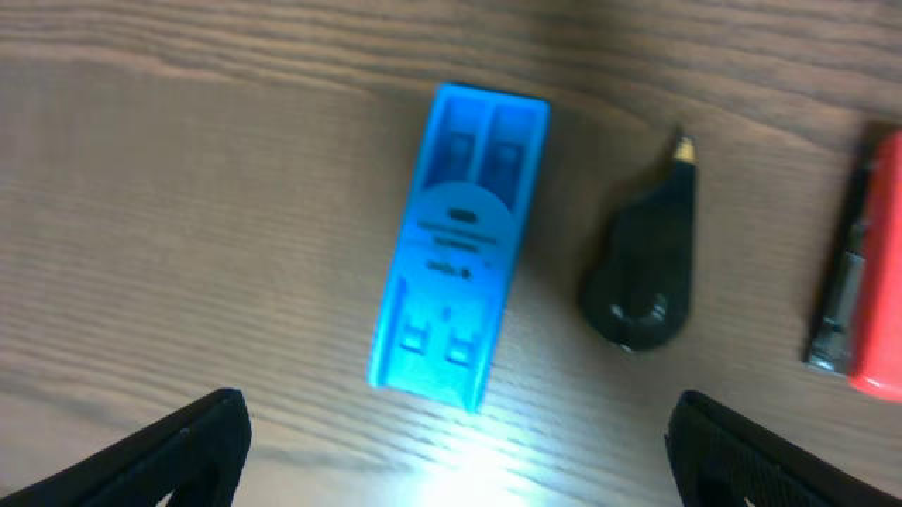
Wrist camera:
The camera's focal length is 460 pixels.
With respect to the fingers, the blue case seen at (486, 128) is located on the right.
The remaining forward travel before the fingers are even with the blue case seen at (486, 128) is 13.8 centimeters.
